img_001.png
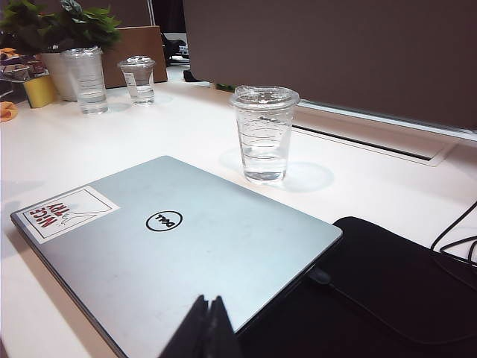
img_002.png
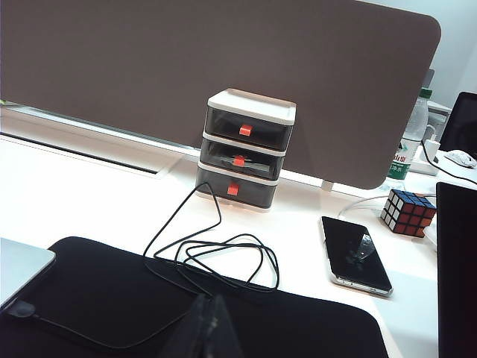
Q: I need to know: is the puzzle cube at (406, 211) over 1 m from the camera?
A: Nope.
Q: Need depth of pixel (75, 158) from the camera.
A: ~0.591 m.
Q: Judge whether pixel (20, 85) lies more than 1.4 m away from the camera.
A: Nope.
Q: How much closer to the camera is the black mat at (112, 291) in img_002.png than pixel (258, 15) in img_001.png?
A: 0.499 m.
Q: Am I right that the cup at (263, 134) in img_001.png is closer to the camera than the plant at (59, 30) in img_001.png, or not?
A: Yep.
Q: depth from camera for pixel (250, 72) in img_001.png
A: ~0.914 m.
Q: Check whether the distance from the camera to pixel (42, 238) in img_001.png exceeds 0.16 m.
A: Yep.
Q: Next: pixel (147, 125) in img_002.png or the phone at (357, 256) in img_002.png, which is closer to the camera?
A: The phone at (357, 256) in img_002.png.
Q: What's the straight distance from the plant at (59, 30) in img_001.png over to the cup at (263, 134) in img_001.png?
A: ~0.762 m.
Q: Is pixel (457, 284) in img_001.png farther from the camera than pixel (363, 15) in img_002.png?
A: Nope.
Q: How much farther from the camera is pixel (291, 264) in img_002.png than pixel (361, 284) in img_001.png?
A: 0.126 m.
